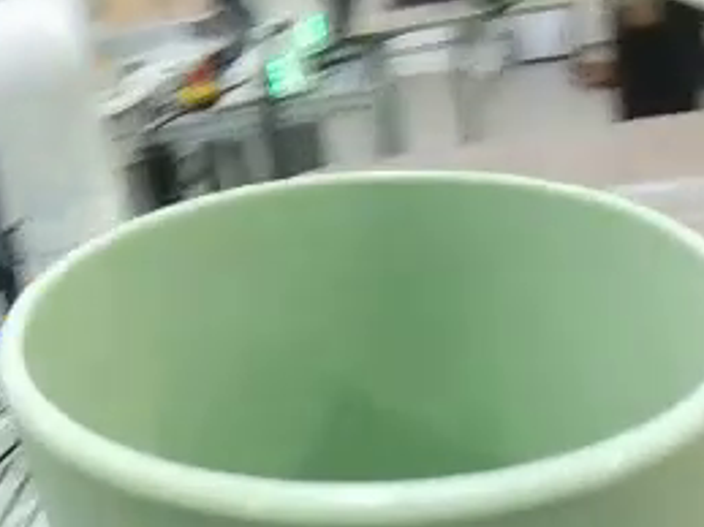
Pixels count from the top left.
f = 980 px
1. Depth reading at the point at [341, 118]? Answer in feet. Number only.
8.1
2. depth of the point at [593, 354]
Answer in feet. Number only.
0.4
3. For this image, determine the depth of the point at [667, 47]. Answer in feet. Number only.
7.3
